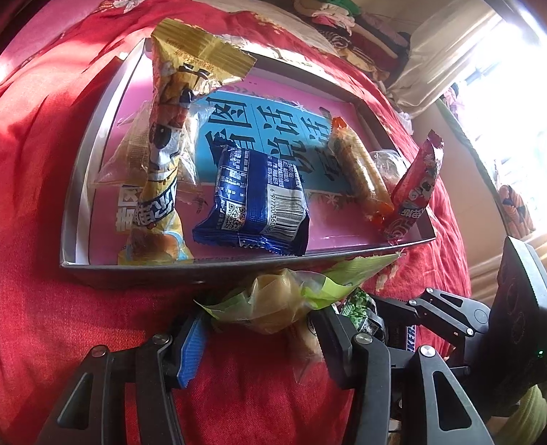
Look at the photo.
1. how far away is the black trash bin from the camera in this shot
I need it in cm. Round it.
I can't see the black trash bin here.
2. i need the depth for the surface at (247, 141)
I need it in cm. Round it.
approximately 17 centimeters
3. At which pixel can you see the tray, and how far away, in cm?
(234, 270), 9 centimeters
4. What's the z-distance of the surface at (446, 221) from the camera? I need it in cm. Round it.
approximately 36 centimeters
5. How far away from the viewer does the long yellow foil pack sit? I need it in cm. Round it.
approximately 6 centimeters
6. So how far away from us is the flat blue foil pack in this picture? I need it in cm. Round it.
approximately 11 centimeters
